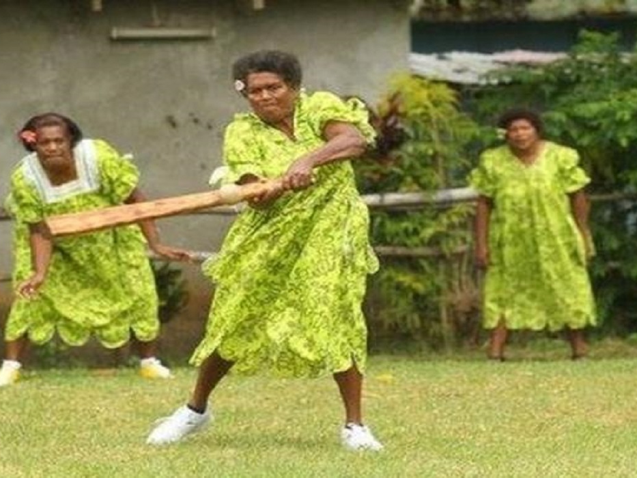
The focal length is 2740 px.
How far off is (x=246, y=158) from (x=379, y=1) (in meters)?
10.1

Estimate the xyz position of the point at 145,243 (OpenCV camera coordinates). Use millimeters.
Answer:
(-1017, 26, 16096)

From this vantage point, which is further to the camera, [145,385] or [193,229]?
[193,229]

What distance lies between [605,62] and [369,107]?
1.79m

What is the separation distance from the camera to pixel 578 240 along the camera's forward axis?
1803 cm

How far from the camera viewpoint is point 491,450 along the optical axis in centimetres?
1092

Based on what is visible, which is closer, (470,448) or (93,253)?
(470,448)

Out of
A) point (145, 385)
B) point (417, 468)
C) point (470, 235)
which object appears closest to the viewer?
point (417, 468)

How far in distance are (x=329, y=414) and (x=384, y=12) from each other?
8.26 meters

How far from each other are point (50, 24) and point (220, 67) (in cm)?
132

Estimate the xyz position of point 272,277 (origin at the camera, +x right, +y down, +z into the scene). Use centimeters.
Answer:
(-18, 16, 1102)

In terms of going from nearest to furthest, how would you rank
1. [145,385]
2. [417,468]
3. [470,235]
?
[417,468] < [145,385] < [470,235]

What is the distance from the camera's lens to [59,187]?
1532 centimetres

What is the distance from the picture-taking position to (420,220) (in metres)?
19.9

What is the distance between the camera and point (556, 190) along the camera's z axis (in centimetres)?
1788

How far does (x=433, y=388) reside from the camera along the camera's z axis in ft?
47.9

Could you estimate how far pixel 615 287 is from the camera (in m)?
20.5

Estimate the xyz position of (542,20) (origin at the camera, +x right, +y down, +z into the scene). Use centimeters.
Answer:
(183, -179, 2244)

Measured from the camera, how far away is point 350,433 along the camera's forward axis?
10917 mm

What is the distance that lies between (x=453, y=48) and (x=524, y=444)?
11.6m

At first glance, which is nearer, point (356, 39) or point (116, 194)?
point (116, 194)

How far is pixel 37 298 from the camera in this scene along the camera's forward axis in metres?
15.8

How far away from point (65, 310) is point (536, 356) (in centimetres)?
414
